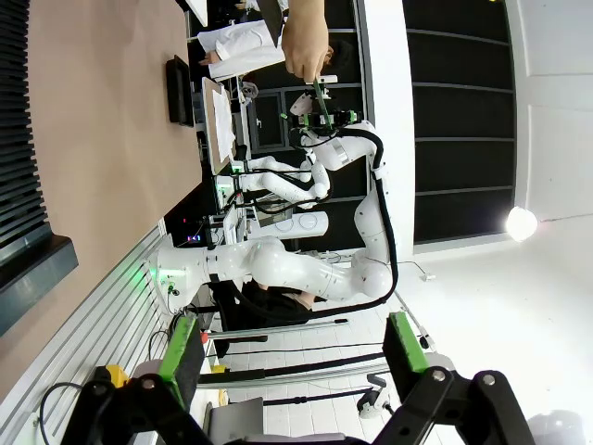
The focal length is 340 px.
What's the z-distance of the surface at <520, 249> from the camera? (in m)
4.89
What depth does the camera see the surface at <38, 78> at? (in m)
0.26
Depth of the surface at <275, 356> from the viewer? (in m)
3.54
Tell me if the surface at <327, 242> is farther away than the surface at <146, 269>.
yes
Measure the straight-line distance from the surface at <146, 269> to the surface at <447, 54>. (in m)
5.25
